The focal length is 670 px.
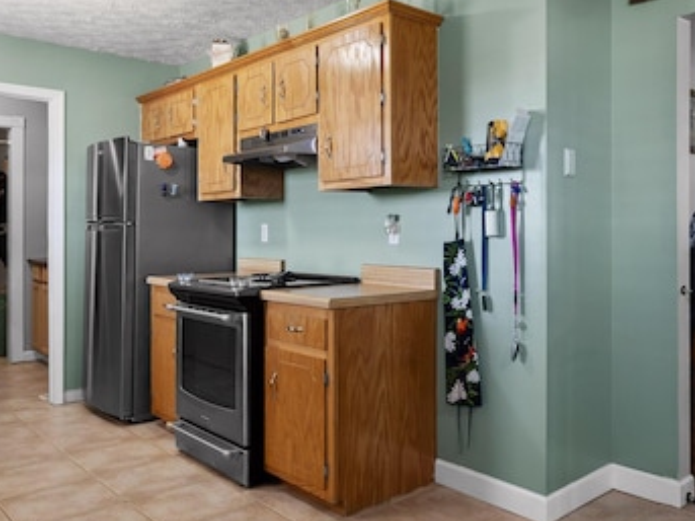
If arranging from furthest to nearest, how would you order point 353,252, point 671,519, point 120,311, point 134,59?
point 134,59, point 120,311, point 353,252, point 671,519

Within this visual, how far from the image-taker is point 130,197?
4.25 metres

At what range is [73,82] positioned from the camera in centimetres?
478

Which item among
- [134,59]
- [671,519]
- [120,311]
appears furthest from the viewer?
[134,59]

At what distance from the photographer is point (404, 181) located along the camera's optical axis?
9.62 feet

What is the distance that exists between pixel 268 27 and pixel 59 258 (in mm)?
2124

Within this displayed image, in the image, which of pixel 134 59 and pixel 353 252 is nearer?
pixel 353 252

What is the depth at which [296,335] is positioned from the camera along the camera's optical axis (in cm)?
292

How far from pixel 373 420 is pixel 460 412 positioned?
0.43 metres

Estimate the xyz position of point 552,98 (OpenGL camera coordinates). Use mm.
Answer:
(835, 659, -2655)

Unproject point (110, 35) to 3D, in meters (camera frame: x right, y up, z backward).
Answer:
(-1.51, 1.45, -4.45)

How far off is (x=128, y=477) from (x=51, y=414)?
145 cm

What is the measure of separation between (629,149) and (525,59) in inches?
25.3

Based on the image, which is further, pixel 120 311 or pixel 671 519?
pixel 120 311

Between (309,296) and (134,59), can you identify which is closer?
(309,296)

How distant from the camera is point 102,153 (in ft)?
14.4

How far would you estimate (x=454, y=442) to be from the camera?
306 centimetres

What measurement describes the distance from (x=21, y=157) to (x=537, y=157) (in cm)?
538

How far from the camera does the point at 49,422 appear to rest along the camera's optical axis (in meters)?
4.34

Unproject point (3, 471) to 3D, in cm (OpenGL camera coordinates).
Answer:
(-165, -102, -348)

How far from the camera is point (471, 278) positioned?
2.96 metres

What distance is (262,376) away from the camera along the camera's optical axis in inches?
124

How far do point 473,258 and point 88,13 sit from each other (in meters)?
2.70
